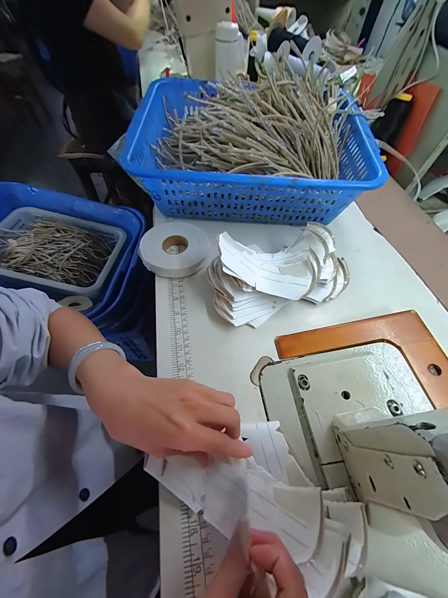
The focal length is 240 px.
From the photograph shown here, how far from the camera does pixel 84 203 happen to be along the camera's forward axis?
0.89m

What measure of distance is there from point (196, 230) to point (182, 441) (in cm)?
31.8

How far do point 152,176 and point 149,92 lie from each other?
0.827ft

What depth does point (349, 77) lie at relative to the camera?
3.359ft

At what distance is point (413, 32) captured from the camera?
0.46 m

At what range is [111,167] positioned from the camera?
1.05 meters

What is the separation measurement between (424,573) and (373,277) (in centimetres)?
34.4

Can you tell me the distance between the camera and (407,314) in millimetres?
325

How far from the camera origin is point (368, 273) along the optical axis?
1.335ft

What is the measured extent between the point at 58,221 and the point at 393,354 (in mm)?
1008

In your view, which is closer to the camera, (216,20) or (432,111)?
(432,111)

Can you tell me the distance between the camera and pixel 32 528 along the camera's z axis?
209 millimetres

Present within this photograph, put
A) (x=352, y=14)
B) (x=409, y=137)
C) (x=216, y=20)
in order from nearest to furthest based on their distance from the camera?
(x=409, y=137) < (x=216, y=20) < (x=352, y=14)

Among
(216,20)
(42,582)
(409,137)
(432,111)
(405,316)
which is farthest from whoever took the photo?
(216,20)

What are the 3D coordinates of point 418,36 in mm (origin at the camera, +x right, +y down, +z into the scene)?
(367, -495, 454)

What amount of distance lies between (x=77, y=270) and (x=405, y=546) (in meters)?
0.93

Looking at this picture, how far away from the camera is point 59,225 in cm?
82.5

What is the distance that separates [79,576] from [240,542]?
0.19 meters

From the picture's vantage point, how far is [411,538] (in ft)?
0.68

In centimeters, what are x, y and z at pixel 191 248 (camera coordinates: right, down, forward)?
(-5.2, -8.0, 38.7)

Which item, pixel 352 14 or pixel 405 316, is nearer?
pixel 405 316

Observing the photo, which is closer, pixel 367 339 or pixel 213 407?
pixel 213 407

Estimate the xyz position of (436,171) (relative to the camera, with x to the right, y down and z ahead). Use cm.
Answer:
(57.5, -34.6, 65.1)
